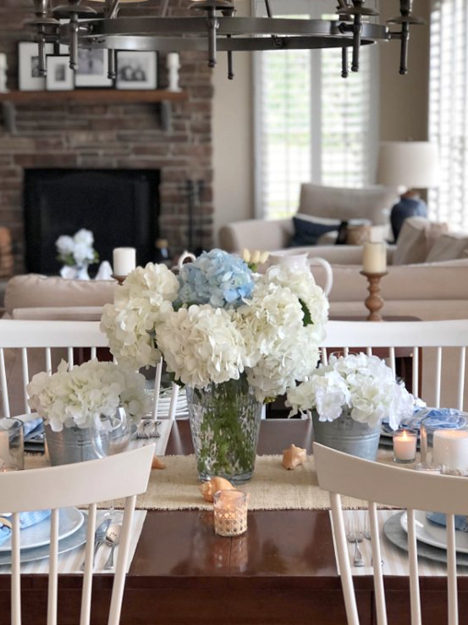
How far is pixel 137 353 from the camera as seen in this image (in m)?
1.74

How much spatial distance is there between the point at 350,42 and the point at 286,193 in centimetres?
663

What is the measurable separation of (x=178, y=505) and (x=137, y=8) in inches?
45.2

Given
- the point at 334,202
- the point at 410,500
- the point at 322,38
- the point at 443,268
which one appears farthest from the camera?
the point at 334,202

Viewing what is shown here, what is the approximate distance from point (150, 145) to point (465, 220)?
2748 mm

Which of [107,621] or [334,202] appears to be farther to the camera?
[334,202]

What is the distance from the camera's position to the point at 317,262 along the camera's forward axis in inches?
153

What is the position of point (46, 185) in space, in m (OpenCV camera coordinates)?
(-1.57, -1.06, 8.27)

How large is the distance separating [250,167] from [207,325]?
7107mm

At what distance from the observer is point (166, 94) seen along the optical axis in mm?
7972

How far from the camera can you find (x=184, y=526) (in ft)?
5.43

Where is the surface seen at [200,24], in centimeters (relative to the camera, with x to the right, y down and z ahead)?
(-6, -52, 179)

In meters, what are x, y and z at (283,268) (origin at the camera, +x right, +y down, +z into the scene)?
(0.09, -0.08, 1.81)

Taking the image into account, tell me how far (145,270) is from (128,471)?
1.80 feet

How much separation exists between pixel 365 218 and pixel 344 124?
1242 millimetres

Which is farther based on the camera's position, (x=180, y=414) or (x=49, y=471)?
(x=180, y=414)

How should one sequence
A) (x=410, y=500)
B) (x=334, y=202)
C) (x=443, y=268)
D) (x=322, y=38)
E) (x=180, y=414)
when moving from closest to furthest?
(x=410, y=500)
(x=322, y=38)
(x=180, y=414)
(x=443, y=268)
(x=334, y=202)

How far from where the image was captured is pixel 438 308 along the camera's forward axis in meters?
4.02

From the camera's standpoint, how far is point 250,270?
181 centimetres

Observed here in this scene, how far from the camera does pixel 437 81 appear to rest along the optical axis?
7811 millimetres

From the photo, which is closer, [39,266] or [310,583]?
[310,583]

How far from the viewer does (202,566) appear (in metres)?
1.49

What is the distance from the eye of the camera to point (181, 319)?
1678 mm
